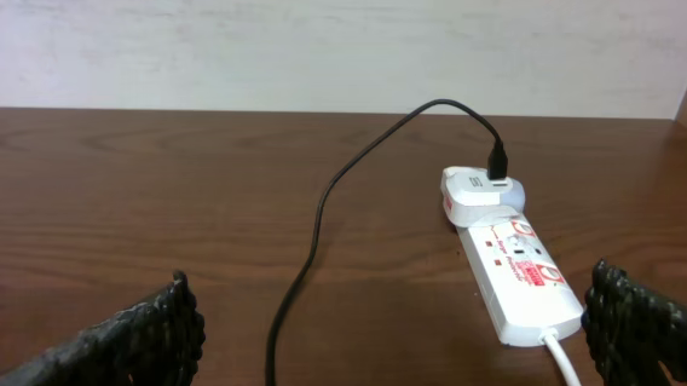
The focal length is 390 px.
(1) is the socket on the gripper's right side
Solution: yes
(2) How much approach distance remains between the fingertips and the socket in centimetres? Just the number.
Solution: 16.7
